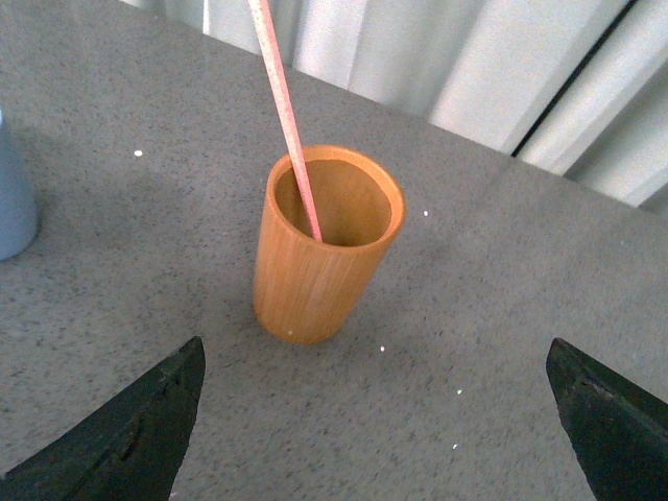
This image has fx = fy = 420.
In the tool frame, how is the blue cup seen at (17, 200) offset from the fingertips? Left 8.7 inches, down 1.4 inches, forward 7.1 inches.
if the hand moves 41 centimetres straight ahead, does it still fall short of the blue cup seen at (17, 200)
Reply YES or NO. NO.
